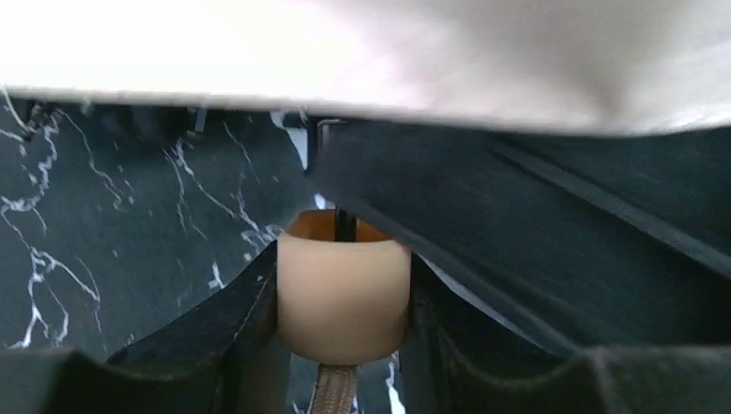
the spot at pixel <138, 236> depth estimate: 274 mm.
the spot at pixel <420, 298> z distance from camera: 109 mm.
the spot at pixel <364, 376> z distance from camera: 306 mm.
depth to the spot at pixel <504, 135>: 89 mm.
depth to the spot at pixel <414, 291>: 115 mm.
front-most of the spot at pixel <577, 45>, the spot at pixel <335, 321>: The spot at pixel <577, 45>.
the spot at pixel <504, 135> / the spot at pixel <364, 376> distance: 243 mm.
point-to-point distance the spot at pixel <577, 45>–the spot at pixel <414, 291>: 59 mm.
